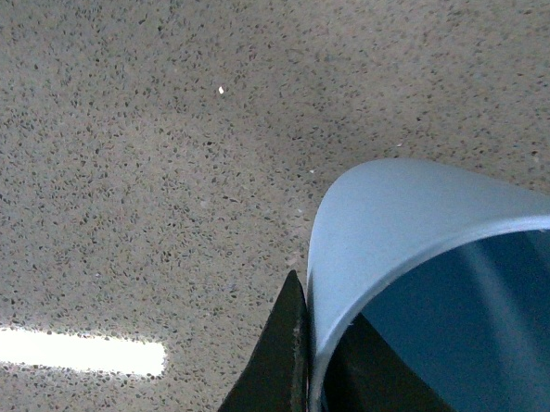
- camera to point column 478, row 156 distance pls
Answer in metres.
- 0.219 metres
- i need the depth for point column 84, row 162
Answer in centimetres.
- 21.4 centimetres
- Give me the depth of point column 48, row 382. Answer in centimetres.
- 22.5 centimetres
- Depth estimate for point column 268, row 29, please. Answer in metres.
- 0.212 metres
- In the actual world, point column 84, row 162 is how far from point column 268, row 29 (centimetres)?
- 13.2 centimetres
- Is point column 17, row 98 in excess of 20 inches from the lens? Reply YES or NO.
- NO
